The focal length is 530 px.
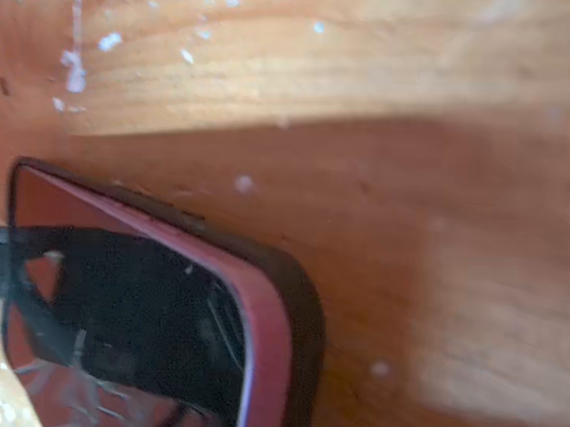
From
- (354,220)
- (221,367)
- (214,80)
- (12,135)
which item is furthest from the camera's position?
(12,135)

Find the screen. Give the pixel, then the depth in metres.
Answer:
(123, 351), 0.108 metres

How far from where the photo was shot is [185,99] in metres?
0.135

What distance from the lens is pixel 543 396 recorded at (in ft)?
0.296

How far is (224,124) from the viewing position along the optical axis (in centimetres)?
12.7

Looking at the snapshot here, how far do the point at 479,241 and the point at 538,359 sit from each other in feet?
0.060

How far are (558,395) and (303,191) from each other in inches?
2.09

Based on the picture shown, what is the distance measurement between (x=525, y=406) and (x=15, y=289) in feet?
0.504

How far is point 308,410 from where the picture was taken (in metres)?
0.086

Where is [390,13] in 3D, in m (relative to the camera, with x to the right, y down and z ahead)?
(0.017, -0.034, 0.104)

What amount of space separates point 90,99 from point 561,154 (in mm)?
127

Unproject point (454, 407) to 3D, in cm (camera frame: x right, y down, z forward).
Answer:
(2.7, 3.1, 9.7)

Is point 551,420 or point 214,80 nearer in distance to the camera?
point 551,420

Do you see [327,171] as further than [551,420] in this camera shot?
Yes

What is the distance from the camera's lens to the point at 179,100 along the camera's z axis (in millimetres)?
137

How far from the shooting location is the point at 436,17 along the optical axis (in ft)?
0.325

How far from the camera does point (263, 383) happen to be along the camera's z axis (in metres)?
0.079

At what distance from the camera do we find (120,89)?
15.2cm
